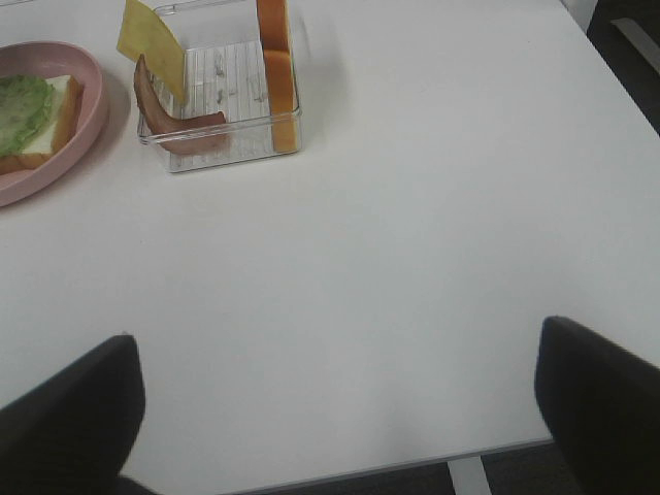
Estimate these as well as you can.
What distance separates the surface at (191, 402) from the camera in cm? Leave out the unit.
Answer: 33.5
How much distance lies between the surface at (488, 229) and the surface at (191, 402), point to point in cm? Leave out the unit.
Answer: 24.2
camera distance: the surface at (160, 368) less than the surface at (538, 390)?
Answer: No
